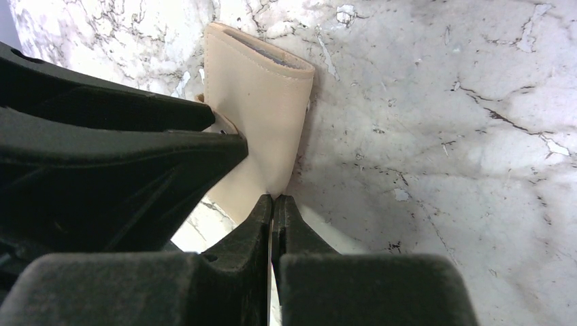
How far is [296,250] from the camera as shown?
0.079 m

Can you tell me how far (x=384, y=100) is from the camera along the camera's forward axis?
112 millimetres

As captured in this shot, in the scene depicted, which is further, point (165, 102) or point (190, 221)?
point (190, 221)

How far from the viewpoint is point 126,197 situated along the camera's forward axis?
0.105 metres

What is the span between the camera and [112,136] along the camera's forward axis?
95mm

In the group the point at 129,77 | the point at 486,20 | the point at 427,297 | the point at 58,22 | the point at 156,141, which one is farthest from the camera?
the point at 58,22

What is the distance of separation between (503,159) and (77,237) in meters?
0.142

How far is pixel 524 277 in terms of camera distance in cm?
9.9

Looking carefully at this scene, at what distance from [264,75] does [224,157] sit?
0.040 metres

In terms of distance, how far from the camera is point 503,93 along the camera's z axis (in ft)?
0.287

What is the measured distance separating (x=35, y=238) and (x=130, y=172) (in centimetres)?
3.1

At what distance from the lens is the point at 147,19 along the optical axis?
202mm

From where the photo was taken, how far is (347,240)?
5.70 inches

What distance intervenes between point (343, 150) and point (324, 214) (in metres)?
0.037

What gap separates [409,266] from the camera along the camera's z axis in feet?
0.107

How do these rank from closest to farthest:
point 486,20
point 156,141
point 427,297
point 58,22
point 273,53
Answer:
1. point 427,297
2. point 486,20
3. point 156,141
4. point 273,53
5. point 58,22

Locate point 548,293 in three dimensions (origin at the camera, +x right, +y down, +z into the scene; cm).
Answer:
(8.4, 4.2, 9.6)

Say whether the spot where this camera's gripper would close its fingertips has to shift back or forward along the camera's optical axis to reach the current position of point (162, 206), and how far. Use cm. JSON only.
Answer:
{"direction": "back", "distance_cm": 2.9}

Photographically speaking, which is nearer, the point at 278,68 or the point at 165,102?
the point at 278,68

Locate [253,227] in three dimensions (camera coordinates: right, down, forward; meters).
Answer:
(-0.012, 0.021, 0.098)

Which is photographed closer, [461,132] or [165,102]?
[461,132]

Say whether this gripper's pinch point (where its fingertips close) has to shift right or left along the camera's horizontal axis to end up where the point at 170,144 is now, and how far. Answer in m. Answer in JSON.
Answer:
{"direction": "left", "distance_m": 0.037}

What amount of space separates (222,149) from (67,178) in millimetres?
57

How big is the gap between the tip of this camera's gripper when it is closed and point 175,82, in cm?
11.8

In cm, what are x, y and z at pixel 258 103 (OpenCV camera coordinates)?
(-1.4, -2.7, 12.9)

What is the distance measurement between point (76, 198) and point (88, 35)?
0.852 feet

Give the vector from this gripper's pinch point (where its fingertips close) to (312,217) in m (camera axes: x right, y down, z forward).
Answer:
(0.018, 0.010, 0.007)
